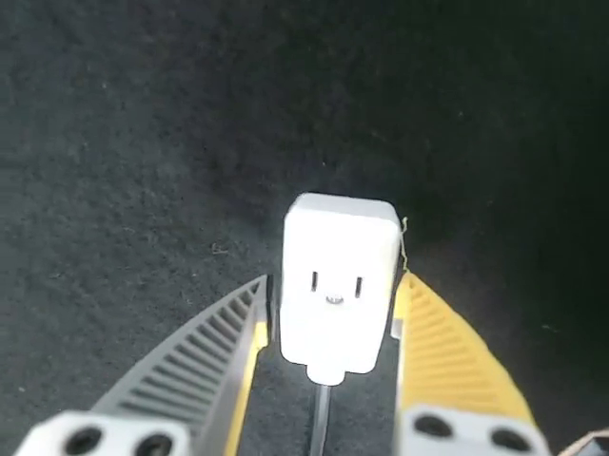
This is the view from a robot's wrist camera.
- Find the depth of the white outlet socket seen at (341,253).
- Its depth is about 10.8cm.
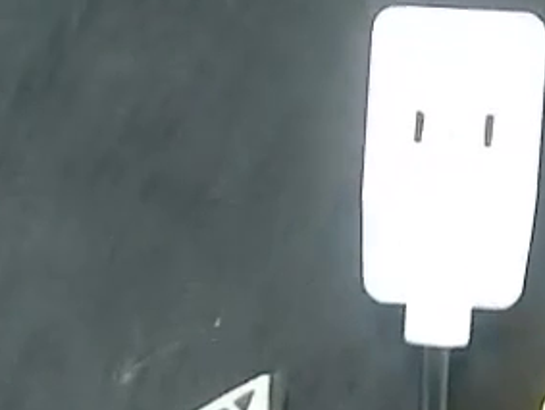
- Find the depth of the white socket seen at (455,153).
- Its depth is about 14.9cm.
